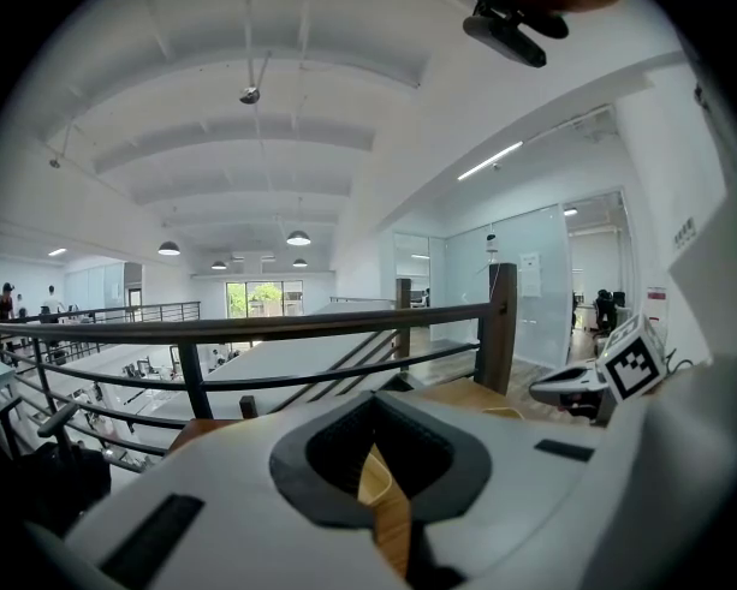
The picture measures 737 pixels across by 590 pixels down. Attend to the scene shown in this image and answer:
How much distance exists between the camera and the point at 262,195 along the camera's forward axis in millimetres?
3866

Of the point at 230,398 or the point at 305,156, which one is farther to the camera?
the point at 305,156

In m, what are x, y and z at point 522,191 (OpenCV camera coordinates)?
(2.420, -1.666, 2.142)

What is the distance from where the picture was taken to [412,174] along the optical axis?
184.7cm

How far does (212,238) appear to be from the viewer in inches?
181.31

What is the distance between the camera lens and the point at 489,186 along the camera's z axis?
105.09 inches

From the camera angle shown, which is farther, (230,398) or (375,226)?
(375,226)

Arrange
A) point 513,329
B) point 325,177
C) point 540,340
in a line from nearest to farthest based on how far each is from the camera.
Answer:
1. point 513,329
2. point 540,340
3. point 325,177

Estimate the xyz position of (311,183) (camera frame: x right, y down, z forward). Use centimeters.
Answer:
(-133.6, -265.1, 384.4)

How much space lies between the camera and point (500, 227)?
2.73 metres

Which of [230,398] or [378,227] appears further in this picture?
[378,227]

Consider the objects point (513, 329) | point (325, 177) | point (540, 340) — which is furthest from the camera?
point (325, 177)

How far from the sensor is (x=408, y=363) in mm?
759

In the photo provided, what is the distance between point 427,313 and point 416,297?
421.7 cm

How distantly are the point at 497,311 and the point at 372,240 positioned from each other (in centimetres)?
308.8

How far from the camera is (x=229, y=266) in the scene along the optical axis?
195.64 inches

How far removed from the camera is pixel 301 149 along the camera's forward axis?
278.3cm

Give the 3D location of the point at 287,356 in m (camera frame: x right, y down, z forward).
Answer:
(-0.966, 0.730, 2.012)

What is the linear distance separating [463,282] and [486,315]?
10.032ft

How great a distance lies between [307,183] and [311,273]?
8.550 feet

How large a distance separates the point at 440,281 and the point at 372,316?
374.1 centimetres

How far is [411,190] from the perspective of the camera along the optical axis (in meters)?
1.89

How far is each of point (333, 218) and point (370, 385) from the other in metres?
4.91
